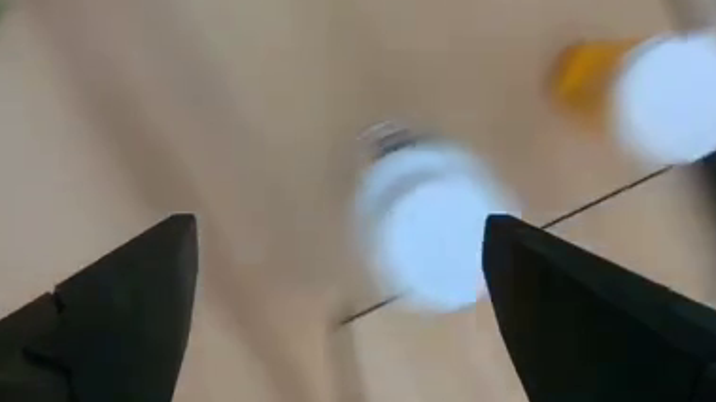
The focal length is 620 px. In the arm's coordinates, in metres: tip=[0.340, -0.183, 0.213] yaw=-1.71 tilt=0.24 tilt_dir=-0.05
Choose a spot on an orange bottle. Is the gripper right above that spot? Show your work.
Orange bottle: pixel (645, 95)
Where the gripper would land: (324, 127)
Offset right in the image ≈ 0.111 m
Offset up in the image ≈ 0.019 m
Image right, in the arm's axes = (cos(yaw), sin(yaw)) = (cos(-1.71), sin(-1.71)) = (-0.139, -0.990)
Image up, in the arm's axes = (-sin(yaw), cos(yaw)) = (0.990, -0.139)
Move = offset right × image right + offset up × image up = 0.111 × (-0.139, -0.990) + 0.019 × (0.990, -0.139) = (0.003, -0.113) m
Target = tip + move = (0.340, -0.183) + (0.003, -0.113) = (0.343, -0.296) m
Length of the move = √(0.003² + (-0.113)²) = 0.113 m
Lined up (within 0.02 m)? 0.113 ≥ 0.02, so no
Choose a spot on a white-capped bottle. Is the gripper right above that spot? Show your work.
White-capped bottle: pixel (427, 227)
Where the gripper would land: (324, 127)
Offset right in the image ≈ 0.030 m
Offset up in the image ≈ -0.022 m
Image right, in the arm's axes = (cos(yaw), sin(yaw)) = (cos(-1.71), sin(-1.71)) = (-0.139, -0.990)
Image up, in the arm's axes = (-sin(yaw), cos(yaw)) = (0.990, -0.139)
Move = offset right × image right + offset up × image up = 0.030 × (-0.139, -0.990) + (-0.022) × (0.990, -0.139) = (-0.026, -0.027) m
Target = tip + move = (0.340, -0.183) + (-0.026, -0.027) = (0.314, -0.210) m
Length of the move = √((-0.026)² + (-0.027)²) = 0.037 m
Lined up (within 0.02 m)? 0.037 ≥ 0.02, so no
